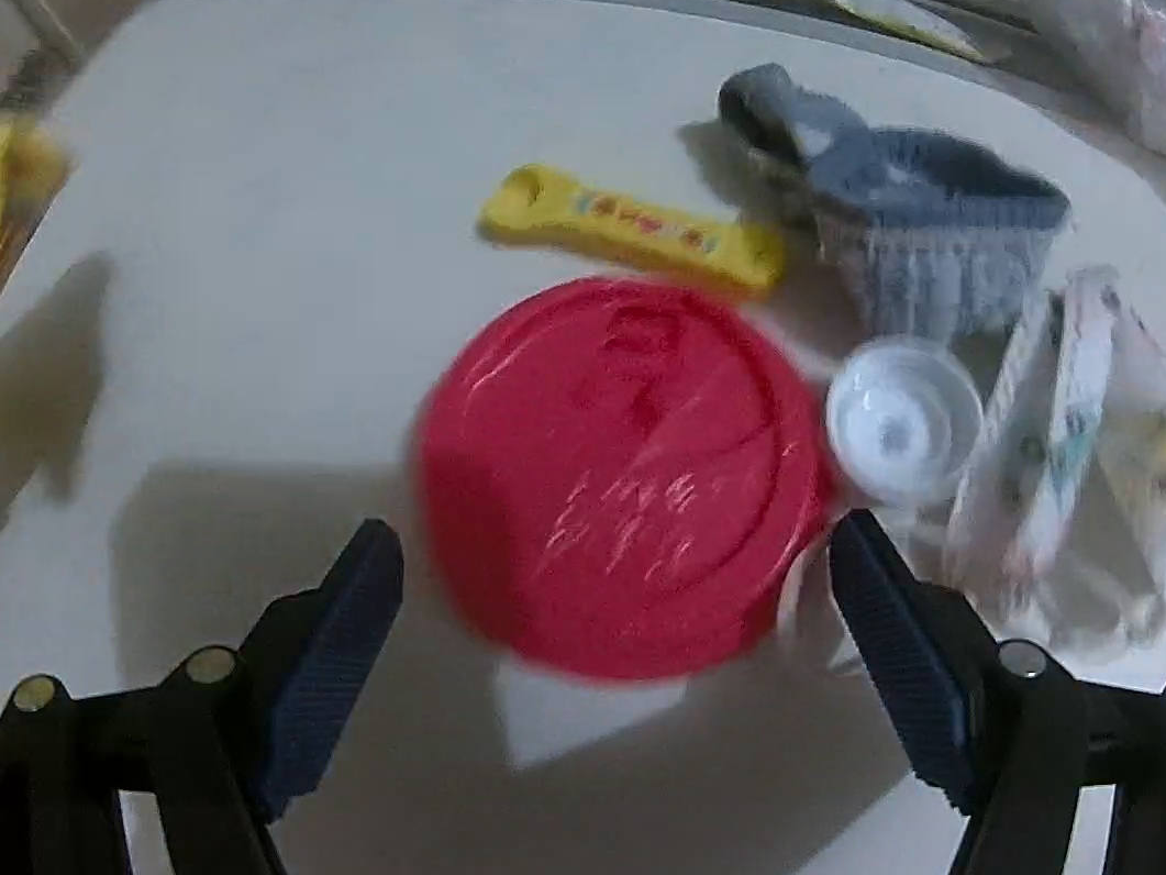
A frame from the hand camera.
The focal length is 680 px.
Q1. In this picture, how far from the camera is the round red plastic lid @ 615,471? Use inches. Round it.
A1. 5 in

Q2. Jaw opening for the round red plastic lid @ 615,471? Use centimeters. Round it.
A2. 8 cm

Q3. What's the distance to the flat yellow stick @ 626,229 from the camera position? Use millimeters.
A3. 157 mm

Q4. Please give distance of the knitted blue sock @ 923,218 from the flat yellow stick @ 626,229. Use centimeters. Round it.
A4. 7 cm

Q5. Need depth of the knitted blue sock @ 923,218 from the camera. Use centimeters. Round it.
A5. 12 cm

